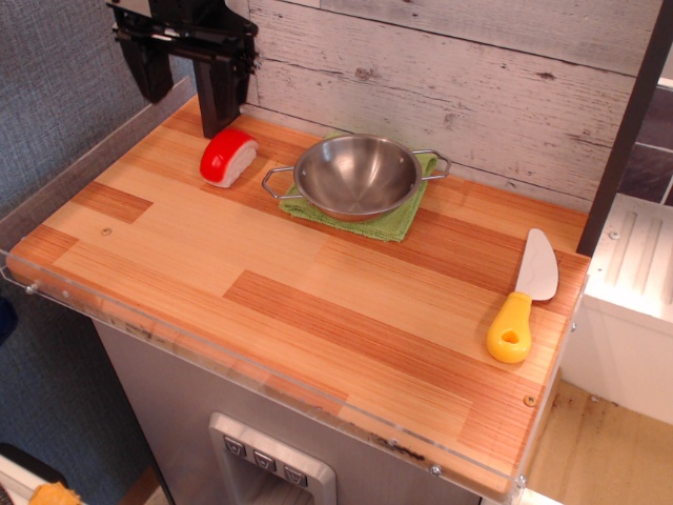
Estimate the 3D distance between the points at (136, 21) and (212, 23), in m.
0.06
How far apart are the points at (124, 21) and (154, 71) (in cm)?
3.6
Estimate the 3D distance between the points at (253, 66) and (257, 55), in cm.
0.7
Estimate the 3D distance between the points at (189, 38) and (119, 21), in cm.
4.8
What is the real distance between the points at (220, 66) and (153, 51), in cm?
5.6
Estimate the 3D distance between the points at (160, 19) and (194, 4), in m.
0.02
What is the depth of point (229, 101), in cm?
41.2
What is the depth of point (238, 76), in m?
0.40
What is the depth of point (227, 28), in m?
0.38
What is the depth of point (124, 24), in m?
0.41
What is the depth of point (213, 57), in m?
0.40
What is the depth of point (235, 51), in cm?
39.2
